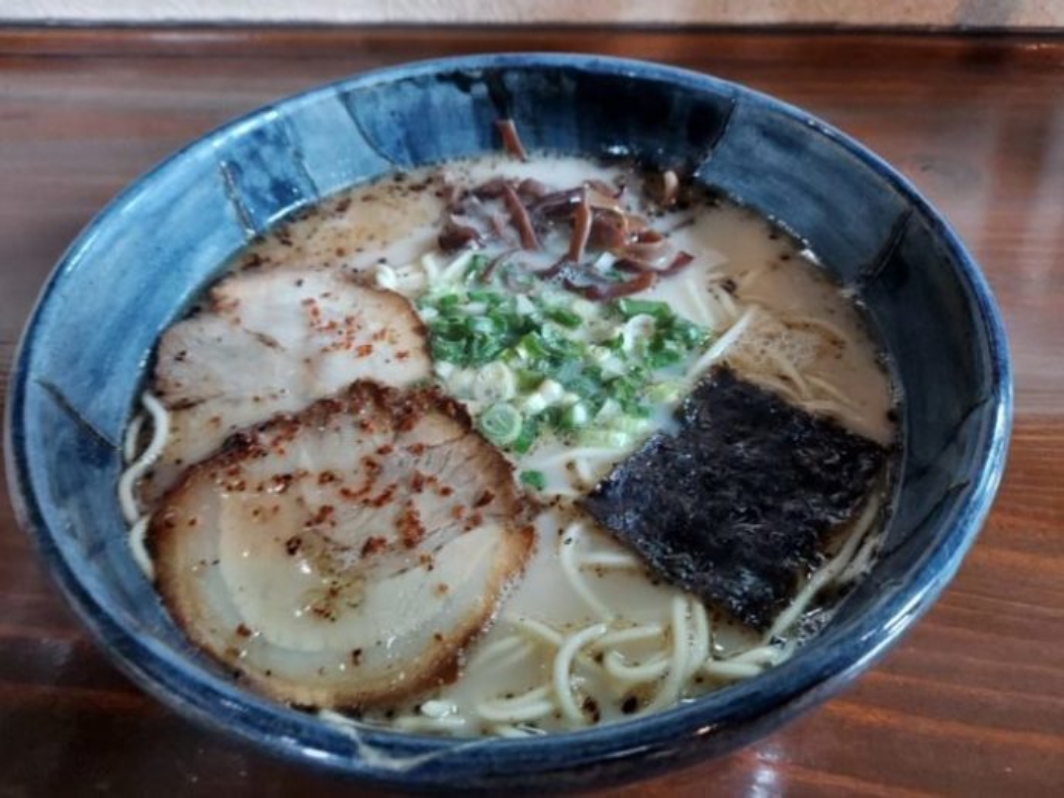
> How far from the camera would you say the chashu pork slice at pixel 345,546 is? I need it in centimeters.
31 cm
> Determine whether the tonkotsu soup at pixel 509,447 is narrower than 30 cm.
Yep
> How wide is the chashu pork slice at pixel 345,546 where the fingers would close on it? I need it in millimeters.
77 mm
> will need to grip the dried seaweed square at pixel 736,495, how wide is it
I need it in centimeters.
5 cm
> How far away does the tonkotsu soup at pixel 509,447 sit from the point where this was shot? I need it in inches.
13 in
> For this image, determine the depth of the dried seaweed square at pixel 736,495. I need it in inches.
13 in
